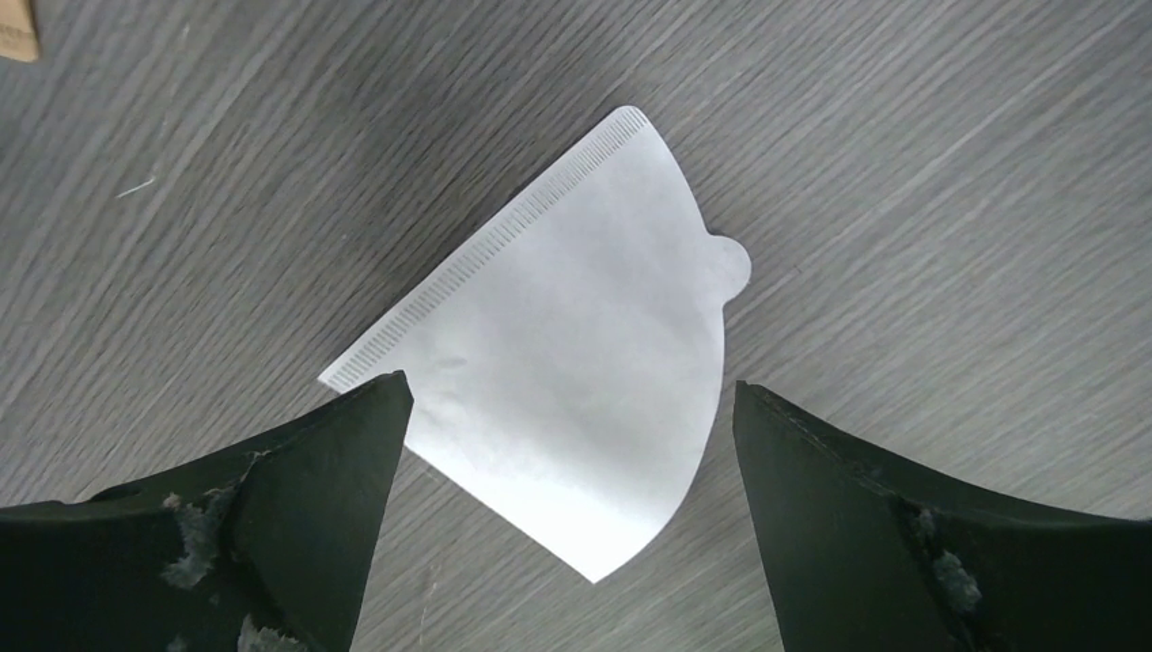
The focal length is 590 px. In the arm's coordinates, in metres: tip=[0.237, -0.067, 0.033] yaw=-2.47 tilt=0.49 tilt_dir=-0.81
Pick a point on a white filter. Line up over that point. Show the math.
White filter: pixel (553, 338)
Spot straight below the gripper: (572, 354)
Gap right in the picture ≈ -0.005 m
Gap up in the picture ≈ 0.005 m
Picture right, in the arm's axes = (cos(yaw), sin(yaw)) = (cos(-2.47), sin(-2.47)) = (-0.783, -0.622)
Picture up, in the arm's axes = (-sin(yaw), cos(yaw)) = (0.622, -0.783)
Move = gap right × picture right + gap up × picture up = -0.005 × (-0.783, -0.622) + 0.005 × (0.622, -0.783) = (0.007, -0.001) m
New position = tip + move = (0.237, -0.067) + (0.007, -0.001) = (0.244, -0.068) m
Length of the move = √(0.007² + (-0.001)²) = 0.007 m
Lined up to begin with (within 0.02 m)? 0.007 < 0.02, so yes
